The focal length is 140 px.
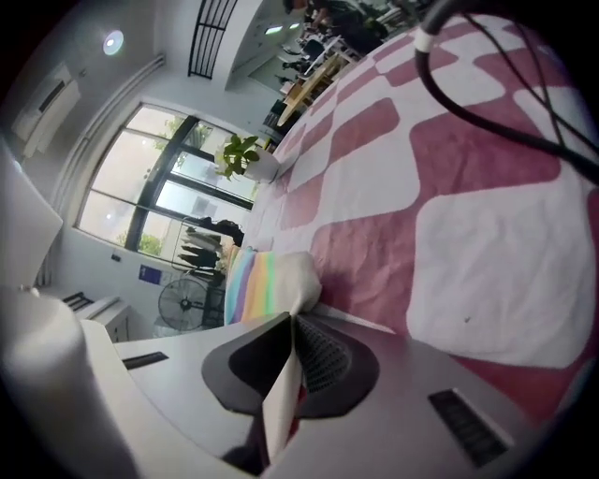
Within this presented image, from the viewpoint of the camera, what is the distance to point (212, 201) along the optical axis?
289.8cm

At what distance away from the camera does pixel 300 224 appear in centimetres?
15.1

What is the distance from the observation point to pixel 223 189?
2.99 meters

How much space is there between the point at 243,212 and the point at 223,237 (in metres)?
0.79

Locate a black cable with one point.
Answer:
(470, 116)

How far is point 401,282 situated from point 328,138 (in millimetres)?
178

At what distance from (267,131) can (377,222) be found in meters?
4.44

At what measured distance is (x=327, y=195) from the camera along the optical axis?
0.13m

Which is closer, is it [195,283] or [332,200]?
[332,200]

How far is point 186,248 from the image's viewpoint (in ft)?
7.48

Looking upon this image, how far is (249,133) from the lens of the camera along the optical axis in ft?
9.92

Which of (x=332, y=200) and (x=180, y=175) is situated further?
(x=180, y=175)

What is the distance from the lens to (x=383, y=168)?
0.08m

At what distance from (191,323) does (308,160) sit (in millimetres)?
3284

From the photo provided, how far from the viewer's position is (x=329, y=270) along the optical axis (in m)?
0.10

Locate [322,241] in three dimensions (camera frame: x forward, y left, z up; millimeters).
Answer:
(116, -23, 2)

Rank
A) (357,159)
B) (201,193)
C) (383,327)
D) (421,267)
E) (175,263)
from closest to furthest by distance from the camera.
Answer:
(421,267) → (383,327) → (357,159) → (175,263) → (201,193)

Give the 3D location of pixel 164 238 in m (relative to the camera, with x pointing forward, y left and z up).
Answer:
(2.327, 2.744, 0.129)
